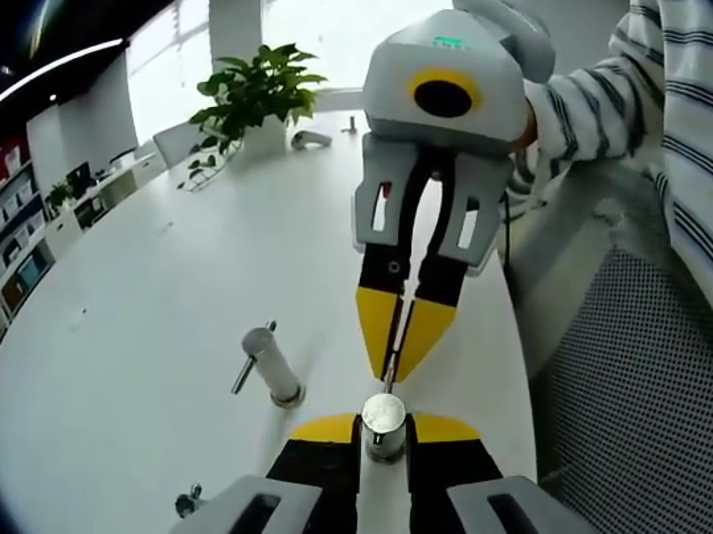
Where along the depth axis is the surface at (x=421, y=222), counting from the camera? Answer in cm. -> 36.6 centimeters
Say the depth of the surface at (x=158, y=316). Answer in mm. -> 264 millimeters
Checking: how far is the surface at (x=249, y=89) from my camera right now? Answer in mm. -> 634 millimeters
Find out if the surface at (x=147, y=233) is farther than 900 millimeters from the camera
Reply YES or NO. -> NO
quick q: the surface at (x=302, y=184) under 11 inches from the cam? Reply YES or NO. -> NO
